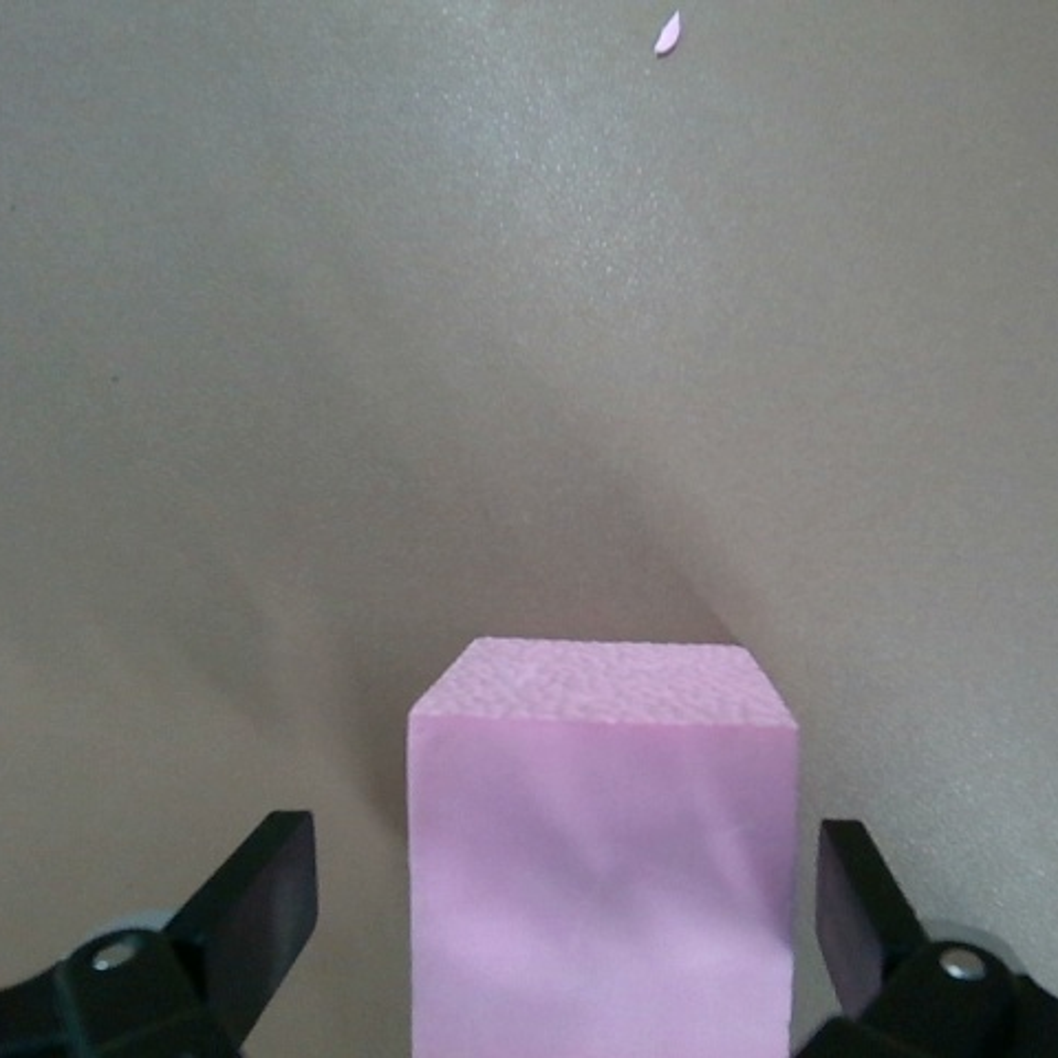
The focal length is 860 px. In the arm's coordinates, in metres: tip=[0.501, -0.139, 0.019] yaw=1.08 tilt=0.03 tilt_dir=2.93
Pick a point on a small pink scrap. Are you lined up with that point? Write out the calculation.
Small pink scrap: at (666, 36)
Spot straight below the gripper: (568, 861)
Gap right in the image ≈ 0.023 m
Gap up in the image ≈ 0.165 m
Image right, in the arm's axes = (cos(yaw), sin(yaw)) = (cos(1.08), sin(1.08)) = (0.471, 0.882)
Image up, in the arm's axes = (-sin(yaw), cos(yaw)) = (-0.882, 0.471)
Move = gap right * image right + gap up * image up = 0.023 * (0.471, 0.882) + 0.165 * (-0.882, 0.471) = (-0.135, 0.098) m
New position = tip + move = (0.501, -0.139) + (-0.135, 0.098) = (0.366, -0.041) m
Distance to move = sqrt((-0.135)^2 + 0.098^2) = 0.167 m
Lined up (within 0.02 m)? 0.167 >= 0.02, so no
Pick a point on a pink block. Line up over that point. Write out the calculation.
Pink block: at (596, 862)
Spot straight below the gripper: (568, 861)
Gap right in the image ≈ 0.008 m
Gap up in the image ≈ 0.015 m
Image right, in the arm's axes = (cos(yaw), sin(yaw)) = (cos(1.08), sin(1.08)) = (0.471, 0.882)
Image up, in the arm's axes = (-sin(yaw), cos(yaw)) = (-0.882, 0.471)
Move = gap right * image right + gap up * image up = 0.008 * (0.471, 0.882) + 0.015 * (-0.882, 0.471) = (-0.009, 0.014) m
New position = tip + move = (0.501, -0.139) + (-0.009, 0.014) = (0.492, -0.125) m
Distance to move = sqrt((-0.009)^2 + 0.014^2) = 0.017 m
Lined up already (within 0.02 m)? 0.017 < 0.02, so yes
